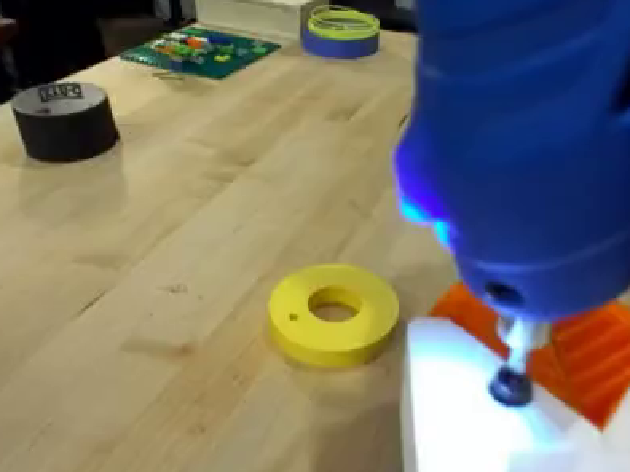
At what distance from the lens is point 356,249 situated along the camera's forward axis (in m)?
0.477

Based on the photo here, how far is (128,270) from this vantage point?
1.501ft

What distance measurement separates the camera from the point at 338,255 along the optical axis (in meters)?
0.469

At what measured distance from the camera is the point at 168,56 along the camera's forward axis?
0.840 meters

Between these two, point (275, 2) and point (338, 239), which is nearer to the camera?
point (338, 239)

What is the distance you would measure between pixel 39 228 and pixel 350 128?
13.12 inches

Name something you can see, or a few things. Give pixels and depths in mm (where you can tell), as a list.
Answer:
- black tape roll (64,118): 574 mm
- dark screw (512,385)

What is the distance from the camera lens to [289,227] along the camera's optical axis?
1.652 feet

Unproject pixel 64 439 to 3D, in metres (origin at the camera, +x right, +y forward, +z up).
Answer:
(-0.136, 0.335, -0.112)

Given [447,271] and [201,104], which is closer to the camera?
[447,271]

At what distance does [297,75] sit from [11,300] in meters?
0.496

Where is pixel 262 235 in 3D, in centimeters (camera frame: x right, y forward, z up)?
(-4.3, 49.5, 0.1)

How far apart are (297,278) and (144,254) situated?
0.132 metres

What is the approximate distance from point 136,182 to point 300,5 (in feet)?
1.562

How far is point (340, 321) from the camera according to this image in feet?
1.331

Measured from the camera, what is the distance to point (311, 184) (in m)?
0.565

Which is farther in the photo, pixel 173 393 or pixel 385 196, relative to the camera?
pixel 385 196

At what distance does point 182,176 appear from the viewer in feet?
1.887
